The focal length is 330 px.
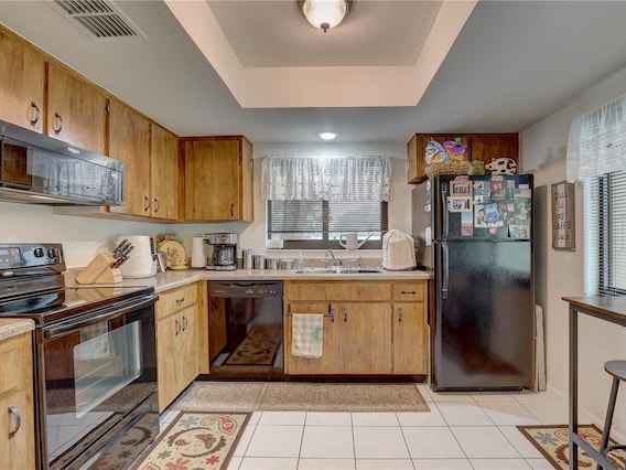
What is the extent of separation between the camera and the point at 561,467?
1662mm

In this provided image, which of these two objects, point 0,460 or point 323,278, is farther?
point 323,278

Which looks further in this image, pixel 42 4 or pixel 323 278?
pixel 323 278

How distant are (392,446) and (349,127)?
227cm

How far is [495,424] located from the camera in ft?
6.79

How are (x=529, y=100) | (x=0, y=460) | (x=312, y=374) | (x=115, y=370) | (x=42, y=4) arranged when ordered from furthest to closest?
(x=312, y=374), (x=529, y=100), (x=115, y=370), (x=42, y=4), (x=0, y=460)

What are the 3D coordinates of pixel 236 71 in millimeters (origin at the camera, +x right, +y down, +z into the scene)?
(-500, -1074, 2190)

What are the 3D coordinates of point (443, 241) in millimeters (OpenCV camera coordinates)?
(989, 46, 2462)

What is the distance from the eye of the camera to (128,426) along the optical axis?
172 cm

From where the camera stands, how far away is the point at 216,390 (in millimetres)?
2626

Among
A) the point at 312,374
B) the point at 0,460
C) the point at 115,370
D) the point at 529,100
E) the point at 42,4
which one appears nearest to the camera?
the point at 0,460

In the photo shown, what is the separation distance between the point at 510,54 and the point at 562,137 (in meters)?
1.06

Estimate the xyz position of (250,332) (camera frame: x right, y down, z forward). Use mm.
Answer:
(-500, 788, 2693)

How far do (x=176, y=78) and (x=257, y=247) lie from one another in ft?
5.82

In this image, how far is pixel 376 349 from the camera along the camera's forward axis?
2.63 m

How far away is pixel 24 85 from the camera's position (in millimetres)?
1590

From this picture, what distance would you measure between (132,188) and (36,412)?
1.53m

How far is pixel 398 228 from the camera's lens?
128 inches

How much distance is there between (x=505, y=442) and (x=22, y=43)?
10.6 feet

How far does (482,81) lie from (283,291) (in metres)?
1.99

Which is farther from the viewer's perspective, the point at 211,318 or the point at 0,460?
the point at 211,318

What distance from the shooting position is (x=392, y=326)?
8.61 feet

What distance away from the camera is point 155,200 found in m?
2.69
